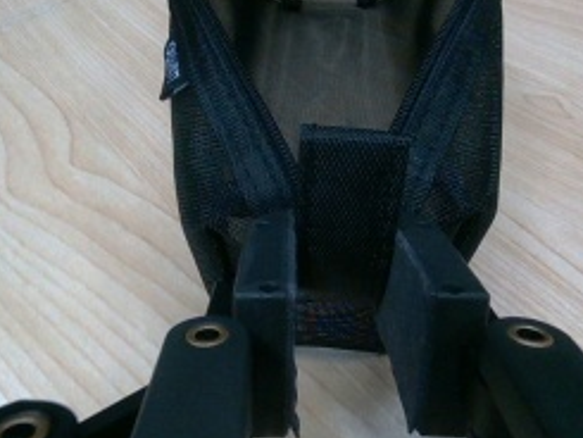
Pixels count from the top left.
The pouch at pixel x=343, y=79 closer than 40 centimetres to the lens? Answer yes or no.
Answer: Yes
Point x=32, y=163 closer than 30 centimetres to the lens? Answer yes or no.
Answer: Yes
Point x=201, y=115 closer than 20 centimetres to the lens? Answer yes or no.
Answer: Yes
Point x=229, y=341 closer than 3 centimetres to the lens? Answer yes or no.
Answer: No
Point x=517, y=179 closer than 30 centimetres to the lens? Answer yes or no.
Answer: Yes
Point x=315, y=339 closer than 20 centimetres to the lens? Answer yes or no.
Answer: Yes
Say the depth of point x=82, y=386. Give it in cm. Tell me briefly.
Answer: 14.6 centimetres, roughly.
